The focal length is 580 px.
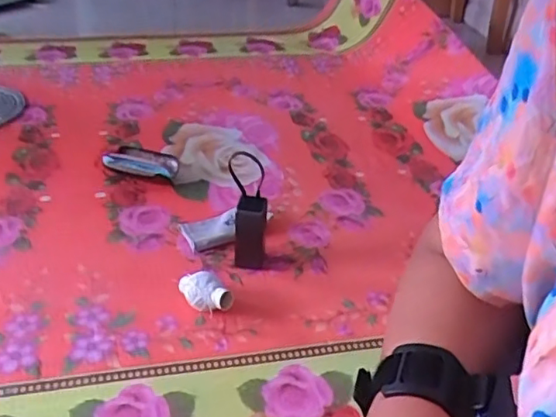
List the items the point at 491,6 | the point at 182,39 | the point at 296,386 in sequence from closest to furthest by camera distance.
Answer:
1. the point at 296,386
2. the point at 182,39
3. the point at 491,6

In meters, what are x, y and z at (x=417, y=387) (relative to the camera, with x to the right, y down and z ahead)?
(0.071, 0.092, 0.301)

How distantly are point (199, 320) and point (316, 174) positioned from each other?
49.6 cm

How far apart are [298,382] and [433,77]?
1.148 metres

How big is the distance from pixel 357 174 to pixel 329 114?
274 mm

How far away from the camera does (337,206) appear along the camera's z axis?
1.214 meters

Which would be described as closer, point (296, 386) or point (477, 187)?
point (477, 187)

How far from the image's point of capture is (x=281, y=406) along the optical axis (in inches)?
31.80

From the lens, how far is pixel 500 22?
7.373ft

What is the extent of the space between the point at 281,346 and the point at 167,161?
0.510 meters

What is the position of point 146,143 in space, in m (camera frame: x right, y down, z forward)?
(-0.293, -0.144, 1.284)

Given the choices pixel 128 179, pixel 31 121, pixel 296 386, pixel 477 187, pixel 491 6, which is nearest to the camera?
pixel 477 187

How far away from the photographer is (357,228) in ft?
3.787

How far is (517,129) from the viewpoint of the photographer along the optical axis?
0.277 m

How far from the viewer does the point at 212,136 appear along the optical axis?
54.63 inches

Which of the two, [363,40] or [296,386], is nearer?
[296,386]

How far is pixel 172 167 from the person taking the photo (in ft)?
3.986

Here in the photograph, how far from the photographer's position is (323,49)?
6.035 feet

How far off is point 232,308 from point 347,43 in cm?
121.7

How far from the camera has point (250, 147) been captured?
1.336 m

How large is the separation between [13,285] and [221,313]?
0.360 meters

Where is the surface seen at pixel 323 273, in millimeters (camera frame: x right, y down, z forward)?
(81, 116, 1040)

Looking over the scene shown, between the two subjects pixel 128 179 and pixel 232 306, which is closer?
pixel 232 306
